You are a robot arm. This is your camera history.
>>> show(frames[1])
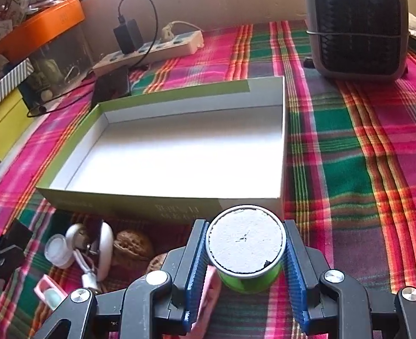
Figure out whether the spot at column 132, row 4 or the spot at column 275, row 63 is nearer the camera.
the spot at column 275, row 63
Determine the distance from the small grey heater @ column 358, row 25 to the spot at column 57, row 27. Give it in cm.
62.0 centimeters
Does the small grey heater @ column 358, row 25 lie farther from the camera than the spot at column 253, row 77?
no
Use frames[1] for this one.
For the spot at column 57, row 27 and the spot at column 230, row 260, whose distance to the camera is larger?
the spot at column 57, row 27
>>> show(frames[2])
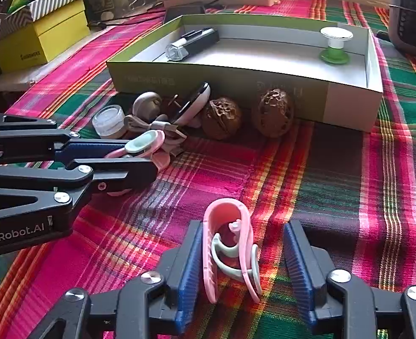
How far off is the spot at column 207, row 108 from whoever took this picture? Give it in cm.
17.0 centimeters
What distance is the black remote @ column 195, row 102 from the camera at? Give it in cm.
16.9 centimeters
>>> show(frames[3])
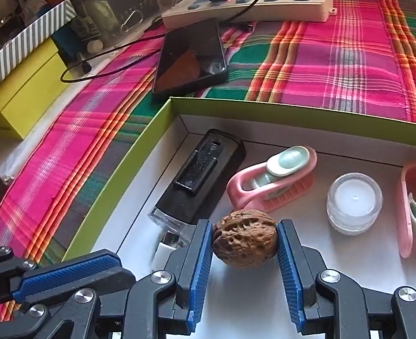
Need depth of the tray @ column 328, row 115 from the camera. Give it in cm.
12.1 centimeters
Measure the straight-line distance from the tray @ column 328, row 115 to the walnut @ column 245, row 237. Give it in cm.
7.4 centimeters
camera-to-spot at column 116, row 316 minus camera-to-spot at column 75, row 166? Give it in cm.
-16.3 centimeters
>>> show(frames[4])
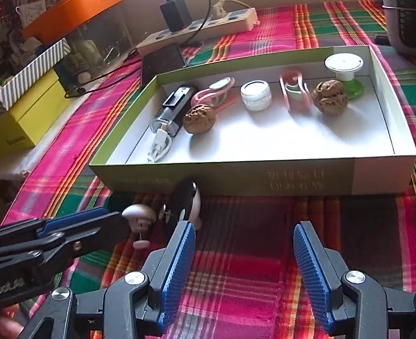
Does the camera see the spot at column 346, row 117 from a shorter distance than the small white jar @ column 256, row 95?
yes
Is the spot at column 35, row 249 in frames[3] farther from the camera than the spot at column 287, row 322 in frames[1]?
yes
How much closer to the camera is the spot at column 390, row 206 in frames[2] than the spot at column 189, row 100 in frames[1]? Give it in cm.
16.5 centimeters
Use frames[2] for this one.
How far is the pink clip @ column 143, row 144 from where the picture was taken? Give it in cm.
15.5 centimeters
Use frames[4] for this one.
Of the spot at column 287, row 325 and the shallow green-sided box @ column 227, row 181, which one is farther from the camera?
the shallow green-sided box @ column 227, row 181
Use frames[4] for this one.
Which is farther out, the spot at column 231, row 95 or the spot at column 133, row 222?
the spot at column 231, row 95
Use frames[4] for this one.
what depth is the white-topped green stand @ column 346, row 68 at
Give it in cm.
18.0 centimeters
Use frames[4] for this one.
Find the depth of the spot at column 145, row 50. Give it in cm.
50.4 centimeters
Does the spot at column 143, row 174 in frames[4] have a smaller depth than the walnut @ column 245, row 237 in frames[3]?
no
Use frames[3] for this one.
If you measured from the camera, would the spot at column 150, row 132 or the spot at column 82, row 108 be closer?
the spot at column 150, row 132
